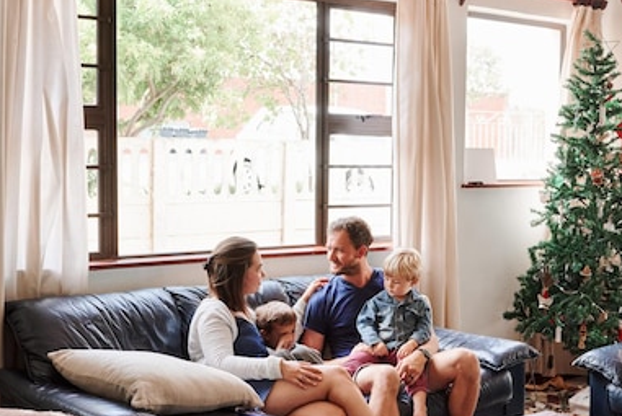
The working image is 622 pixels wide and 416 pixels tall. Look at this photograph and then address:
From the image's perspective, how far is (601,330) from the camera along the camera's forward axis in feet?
19.0

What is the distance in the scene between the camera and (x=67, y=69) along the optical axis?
14.3 ft

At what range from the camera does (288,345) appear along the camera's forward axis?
14.5ft

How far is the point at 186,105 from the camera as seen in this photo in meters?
6.71

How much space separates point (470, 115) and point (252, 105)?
1.33 meters

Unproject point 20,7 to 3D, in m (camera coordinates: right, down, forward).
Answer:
(-1.17, -0.81, 4.24)

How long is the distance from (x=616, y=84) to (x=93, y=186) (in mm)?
3572

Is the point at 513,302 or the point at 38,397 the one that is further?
the point at 513,302

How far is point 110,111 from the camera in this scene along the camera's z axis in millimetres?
4756

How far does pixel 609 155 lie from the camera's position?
6175 millimetres

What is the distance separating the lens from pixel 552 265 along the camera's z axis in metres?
6.05

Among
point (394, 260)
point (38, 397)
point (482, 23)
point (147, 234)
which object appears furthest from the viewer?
point (482, 23)

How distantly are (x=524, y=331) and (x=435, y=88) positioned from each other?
5.31ft

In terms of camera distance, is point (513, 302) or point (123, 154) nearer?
point (123, 154)

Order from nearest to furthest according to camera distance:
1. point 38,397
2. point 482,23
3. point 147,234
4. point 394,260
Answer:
point 38,397 → point 394,260 → point 147,234 → point 482,23

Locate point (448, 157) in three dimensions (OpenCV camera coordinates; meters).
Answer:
(0.75, -0.28, 5.73)

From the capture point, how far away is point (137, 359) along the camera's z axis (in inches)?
149

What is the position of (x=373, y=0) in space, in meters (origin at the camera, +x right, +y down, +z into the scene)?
(0.34, -1.13, 5.69)

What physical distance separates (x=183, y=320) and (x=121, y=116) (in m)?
1.47

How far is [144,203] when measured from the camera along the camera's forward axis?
5242 millimetres

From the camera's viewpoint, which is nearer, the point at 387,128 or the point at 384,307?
the point at 384,307

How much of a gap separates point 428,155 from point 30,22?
2.30 metres

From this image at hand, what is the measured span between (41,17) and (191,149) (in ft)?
4.43
